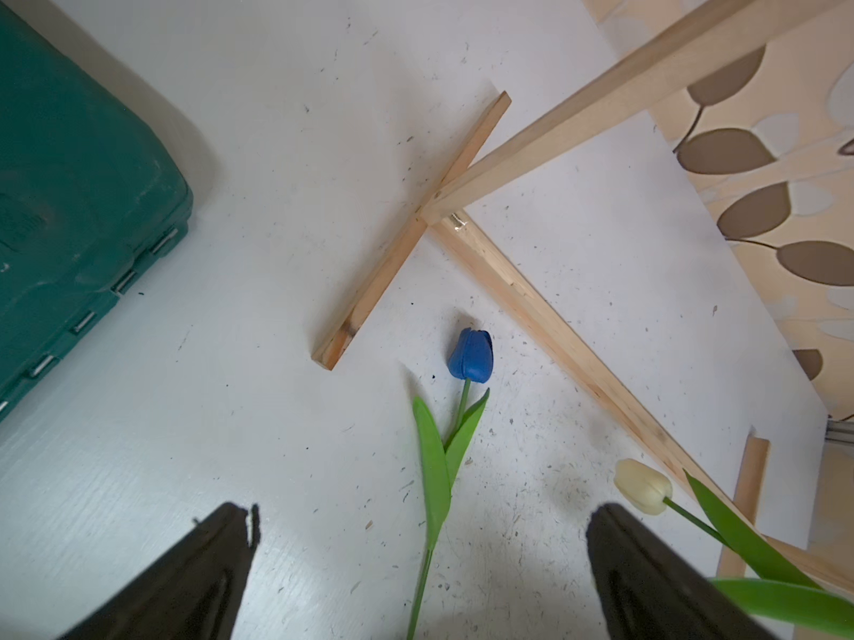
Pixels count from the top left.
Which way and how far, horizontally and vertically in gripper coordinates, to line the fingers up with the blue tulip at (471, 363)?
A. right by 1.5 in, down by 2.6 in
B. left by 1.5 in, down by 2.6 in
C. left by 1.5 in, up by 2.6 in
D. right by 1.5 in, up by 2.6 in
A

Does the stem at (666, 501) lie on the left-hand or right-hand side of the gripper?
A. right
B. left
A

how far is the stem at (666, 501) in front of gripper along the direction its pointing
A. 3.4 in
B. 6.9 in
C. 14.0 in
B

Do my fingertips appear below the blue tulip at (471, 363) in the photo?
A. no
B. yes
B

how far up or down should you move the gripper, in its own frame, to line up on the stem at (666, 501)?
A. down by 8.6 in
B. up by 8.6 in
A

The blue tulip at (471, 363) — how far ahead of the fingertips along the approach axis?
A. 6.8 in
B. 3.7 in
A

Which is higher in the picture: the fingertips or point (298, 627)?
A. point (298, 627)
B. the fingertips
B

